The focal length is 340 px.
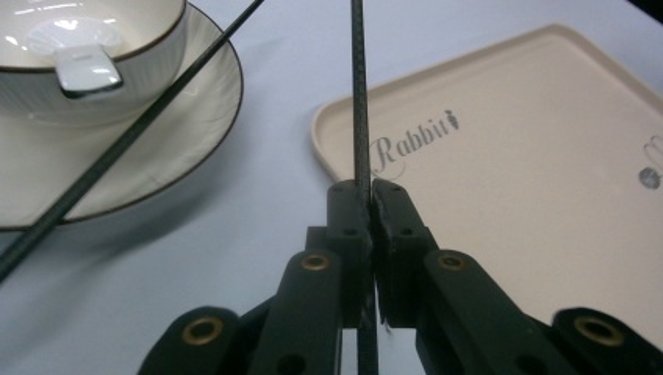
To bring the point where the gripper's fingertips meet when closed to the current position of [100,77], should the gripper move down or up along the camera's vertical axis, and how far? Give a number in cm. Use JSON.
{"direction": "up", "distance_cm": 4.4}

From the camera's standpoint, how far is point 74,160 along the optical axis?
176 mm

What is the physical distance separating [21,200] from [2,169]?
22mm

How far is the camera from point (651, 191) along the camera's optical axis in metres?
0.29

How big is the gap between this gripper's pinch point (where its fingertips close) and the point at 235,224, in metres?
0.10

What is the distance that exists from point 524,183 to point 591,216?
0.06 meters

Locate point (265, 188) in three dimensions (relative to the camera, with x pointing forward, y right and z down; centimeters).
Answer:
(20.4, -4.0, 0.0)

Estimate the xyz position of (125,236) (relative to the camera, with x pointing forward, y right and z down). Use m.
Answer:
(0.170, -0.104, 0.025)

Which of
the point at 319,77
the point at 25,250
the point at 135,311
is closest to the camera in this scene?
the point at 25,250

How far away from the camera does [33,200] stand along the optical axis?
16.0 cm

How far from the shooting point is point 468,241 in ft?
0.71

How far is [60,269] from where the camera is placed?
156mm

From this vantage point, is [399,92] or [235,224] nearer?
[235,224]

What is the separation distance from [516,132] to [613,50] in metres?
0.26

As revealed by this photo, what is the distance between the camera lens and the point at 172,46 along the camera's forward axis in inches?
6.20

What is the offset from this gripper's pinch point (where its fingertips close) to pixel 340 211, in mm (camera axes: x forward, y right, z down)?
(-24, -7, -1)

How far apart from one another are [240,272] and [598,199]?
0.28 meters

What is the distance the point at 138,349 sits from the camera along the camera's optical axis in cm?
14.9

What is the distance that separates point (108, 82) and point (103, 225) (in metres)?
0.09

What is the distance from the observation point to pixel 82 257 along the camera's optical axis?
0.16 metres

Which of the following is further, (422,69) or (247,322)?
(422,69)

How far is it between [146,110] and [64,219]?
63 millimetres

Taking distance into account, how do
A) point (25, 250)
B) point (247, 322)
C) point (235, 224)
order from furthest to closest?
point (235, 224) → point (25, 250) → point (247, 322)

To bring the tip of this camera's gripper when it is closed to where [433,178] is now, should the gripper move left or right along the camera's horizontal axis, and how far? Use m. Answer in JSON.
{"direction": "right", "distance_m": 0.062}

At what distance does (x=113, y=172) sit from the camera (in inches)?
7.06

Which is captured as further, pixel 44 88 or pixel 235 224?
pixel 235 224

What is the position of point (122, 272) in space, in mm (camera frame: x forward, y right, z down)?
(162, -101, 41)
